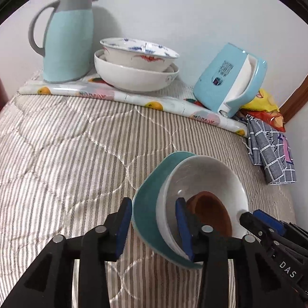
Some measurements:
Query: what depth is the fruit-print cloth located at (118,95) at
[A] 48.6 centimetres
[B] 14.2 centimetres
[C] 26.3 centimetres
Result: [C]
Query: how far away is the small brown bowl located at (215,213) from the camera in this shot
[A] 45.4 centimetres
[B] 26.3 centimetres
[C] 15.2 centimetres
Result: [C]
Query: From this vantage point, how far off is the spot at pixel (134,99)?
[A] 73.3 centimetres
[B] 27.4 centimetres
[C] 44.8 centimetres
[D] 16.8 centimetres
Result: [B]
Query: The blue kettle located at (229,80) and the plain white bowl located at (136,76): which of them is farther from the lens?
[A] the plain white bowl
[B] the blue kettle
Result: [B]
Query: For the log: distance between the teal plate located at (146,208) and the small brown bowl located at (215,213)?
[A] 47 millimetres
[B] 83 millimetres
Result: [B]
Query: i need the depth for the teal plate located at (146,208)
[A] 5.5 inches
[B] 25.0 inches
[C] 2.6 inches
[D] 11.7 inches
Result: [A]
